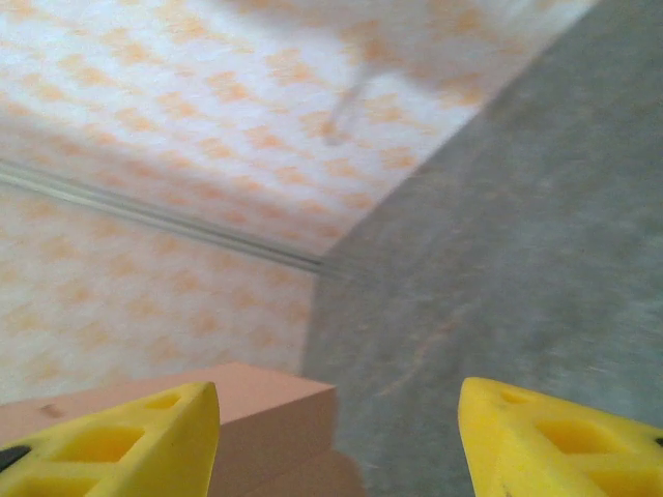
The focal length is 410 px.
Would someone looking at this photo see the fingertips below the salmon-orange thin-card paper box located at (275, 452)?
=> No.
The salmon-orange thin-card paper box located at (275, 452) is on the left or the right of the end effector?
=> For the salmon-orange thin-card paper box located at (275, 452), it's left.
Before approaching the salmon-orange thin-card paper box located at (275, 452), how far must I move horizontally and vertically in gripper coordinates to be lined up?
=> The in-plane displacement from the gripper axis to the salmon-orange thin-card paper box located at (275, 452) amounts to 3.5 centimetres to the left and 13.4 centimetres down.
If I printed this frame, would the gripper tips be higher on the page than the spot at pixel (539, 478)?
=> Yes.
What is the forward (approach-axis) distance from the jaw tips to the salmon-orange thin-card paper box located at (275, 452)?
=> Roughly 8.6 centimetres ahead of the tips.
